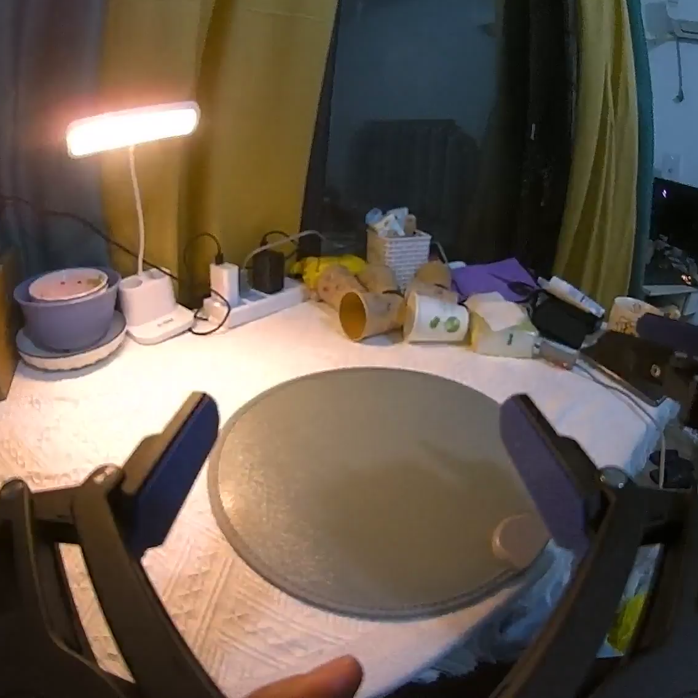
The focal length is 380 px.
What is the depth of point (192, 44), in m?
0.406
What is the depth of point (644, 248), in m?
0.983
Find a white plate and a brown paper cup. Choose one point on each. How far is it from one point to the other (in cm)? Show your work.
White plate: pixel (70, 283), depth ≈ 43.4 cm
Brown paper cup: pixel (364, 316), depth ≈ 55.0 cm
Offset across the image ≈ 43.0 cm
Depth offset = 55.0 - 43.4 = 11.6 cm
Distance = sqrt(offset across the image^2 + depth offset^2) = sqrt(43.0^2 + 11.6^2) = 44.5 cm
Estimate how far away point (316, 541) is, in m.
0.230
